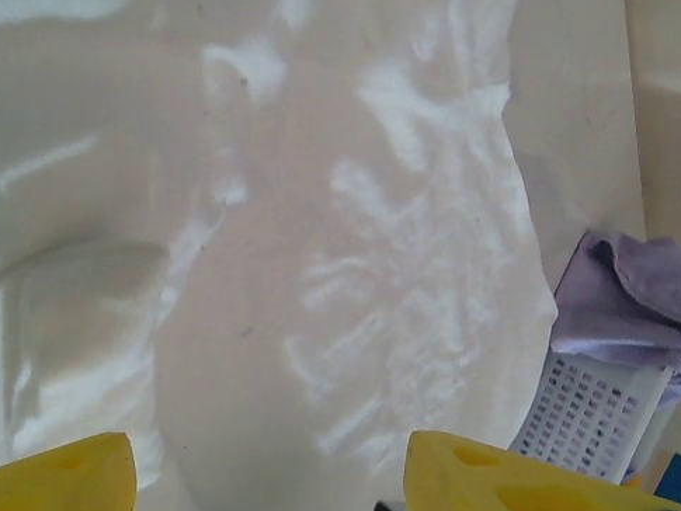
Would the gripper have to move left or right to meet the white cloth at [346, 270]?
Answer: Right
